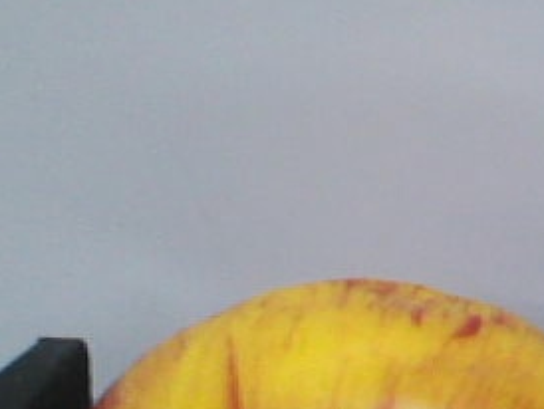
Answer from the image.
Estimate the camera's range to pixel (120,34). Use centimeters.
It's roughly 15.2 cm from the lens.
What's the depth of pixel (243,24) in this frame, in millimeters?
It's about 148 mm away.
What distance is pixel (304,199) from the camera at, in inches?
5.9 in.
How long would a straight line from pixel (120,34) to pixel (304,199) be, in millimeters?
Straight line: 38 mm.
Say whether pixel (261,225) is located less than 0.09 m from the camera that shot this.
Nope
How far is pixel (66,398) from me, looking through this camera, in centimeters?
Approximately 10.9 cm.
